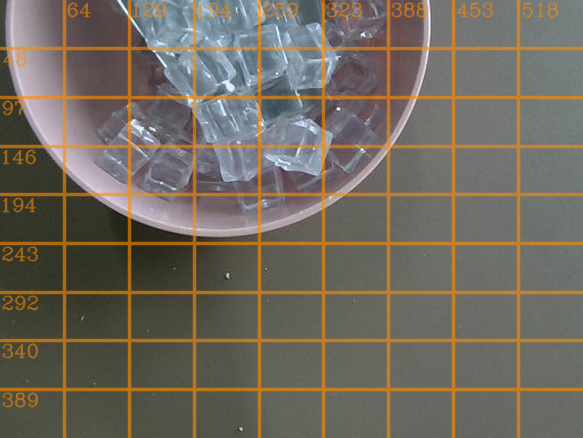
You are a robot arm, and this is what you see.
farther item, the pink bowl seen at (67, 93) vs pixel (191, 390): pixel (191, 390)
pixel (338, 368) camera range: 33.7 centimeters
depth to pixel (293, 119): 26.1 centimeters
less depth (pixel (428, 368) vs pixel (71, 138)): pixel (71, 138)
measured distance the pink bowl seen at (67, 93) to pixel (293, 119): 12.2 centimeters
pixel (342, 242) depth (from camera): 33.7 centimeters
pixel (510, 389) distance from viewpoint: 33.5 centimeters
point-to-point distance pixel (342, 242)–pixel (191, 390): 13.8 centimeters
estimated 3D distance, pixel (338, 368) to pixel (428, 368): 5.9 centimeters
